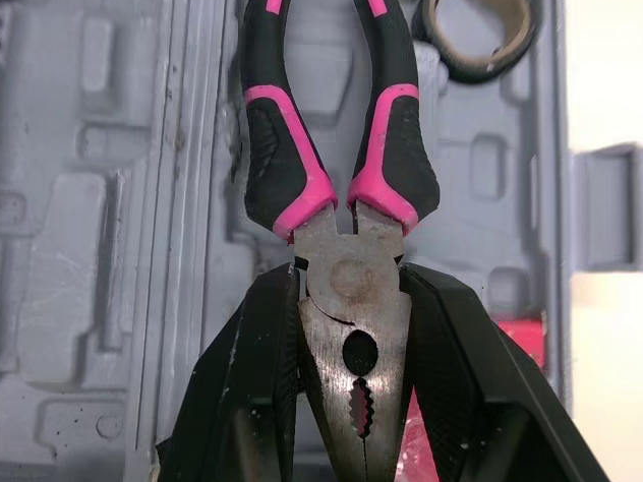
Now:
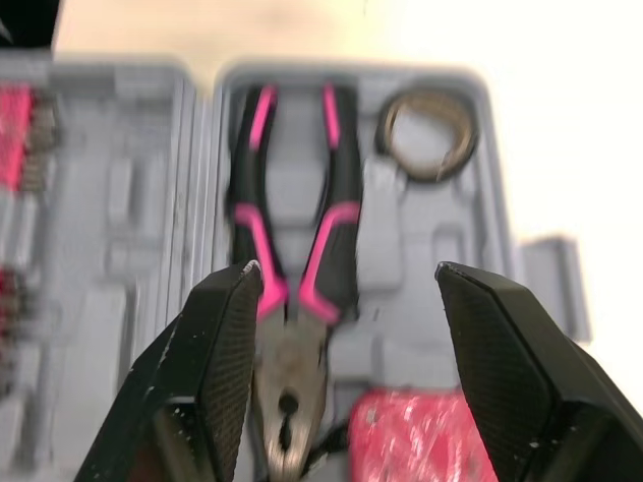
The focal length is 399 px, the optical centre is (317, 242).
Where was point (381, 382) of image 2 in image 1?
hidden
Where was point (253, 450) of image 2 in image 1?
hidden
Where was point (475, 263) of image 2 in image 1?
[518, 180]
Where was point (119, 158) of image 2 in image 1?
[95, 15]
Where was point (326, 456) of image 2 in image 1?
hidden
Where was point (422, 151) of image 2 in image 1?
[469, 39]
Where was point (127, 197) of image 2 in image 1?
[106, 66]
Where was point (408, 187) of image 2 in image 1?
[448, 83]
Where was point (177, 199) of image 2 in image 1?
[170, 69]
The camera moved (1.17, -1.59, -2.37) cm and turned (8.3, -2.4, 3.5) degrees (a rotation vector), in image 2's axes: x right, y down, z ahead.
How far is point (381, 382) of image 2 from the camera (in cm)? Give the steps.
Match in image 1: hidden, so can't triangulate
Estimated depth ≈ 14.7 cm
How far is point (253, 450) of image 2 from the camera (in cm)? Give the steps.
Match in image 1: hidden, so can't triangulate
Estimated depth ≈ 14.2 cm
